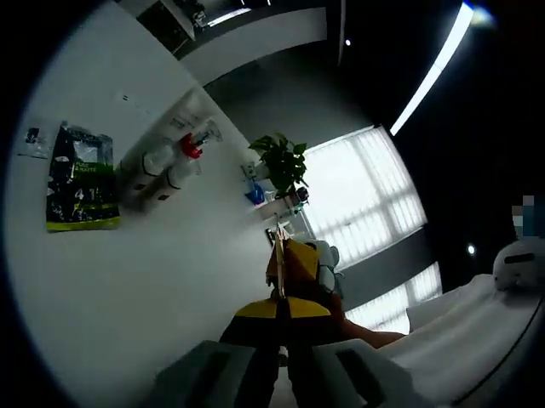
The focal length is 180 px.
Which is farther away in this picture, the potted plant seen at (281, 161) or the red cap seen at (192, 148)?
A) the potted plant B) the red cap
A) the potted plant
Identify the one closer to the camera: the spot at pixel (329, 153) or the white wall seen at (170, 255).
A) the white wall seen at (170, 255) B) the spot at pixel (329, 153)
A) the white wall seen at (170, 255)
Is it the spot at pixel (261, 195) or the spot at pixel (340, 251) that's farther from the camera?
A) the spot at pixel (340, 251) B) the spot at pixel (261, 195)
A) the spot at pixel (340, 251)
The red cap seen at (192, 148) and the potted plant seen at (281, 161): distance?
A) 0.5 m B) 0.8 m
B) 0.8 m
